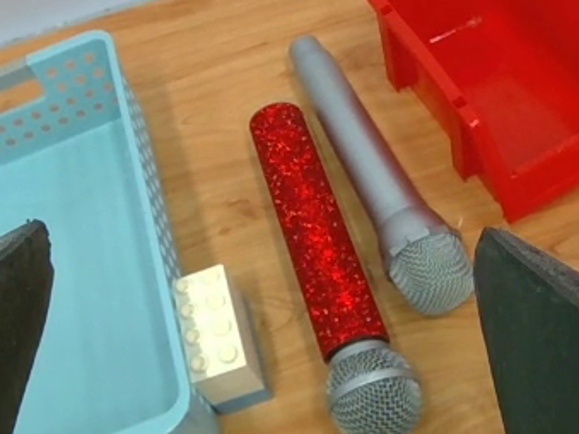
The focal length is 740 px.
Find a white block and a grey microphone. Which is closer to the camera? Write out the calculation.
White block: pixel (221, 334), depth ≈ 39.8 cm
Grey microphone: pixel (369, 176), depth ≈ 46.1 cm
Compare the depths: 39.8 < 46.1
Closer: white block
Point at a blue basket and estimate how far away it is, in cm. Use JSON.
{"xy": [98, 252], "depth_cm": 51.9}
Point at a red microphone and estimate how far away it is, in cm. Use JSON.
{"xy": [320, 243], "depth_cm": 43.9}
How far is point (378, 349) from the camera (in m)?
0.391
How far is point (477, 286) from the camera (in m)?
0.148
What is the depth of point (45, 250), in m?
0.145
